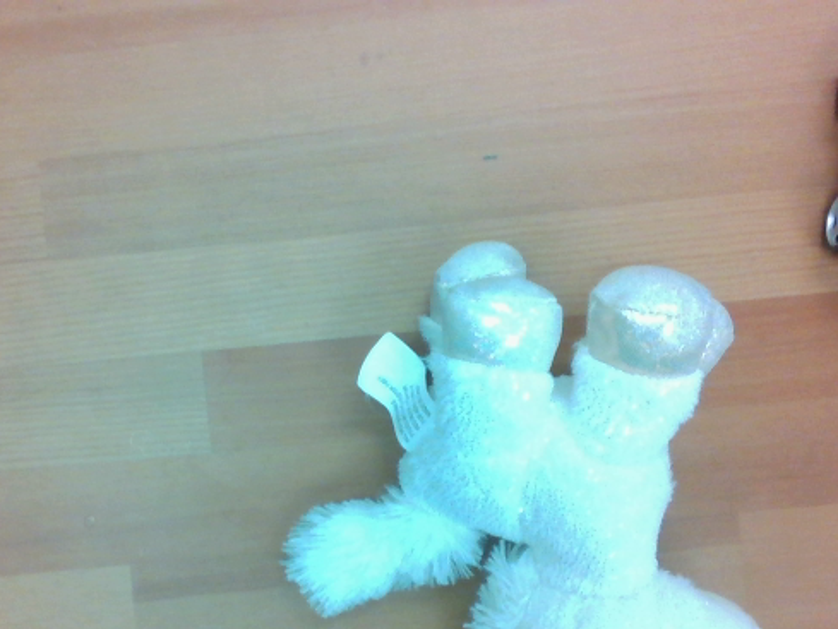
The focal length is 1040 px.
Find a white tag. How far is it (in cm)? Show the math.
Pixel: (395, 372)
Edge pixels: (372, 348), (428, 425)
Size in the image = √((428 - 372)² + (425 - 348)²) = 95 px
Physical size ≈ 3.8 cm
Distance = focal length × physical size / size in the image = 1040 × 3.8 / 95 = 41.6 cm
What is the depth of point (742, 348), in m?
0.436
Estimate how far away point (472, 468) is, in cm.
37.7
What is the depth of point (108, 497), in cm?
44.0
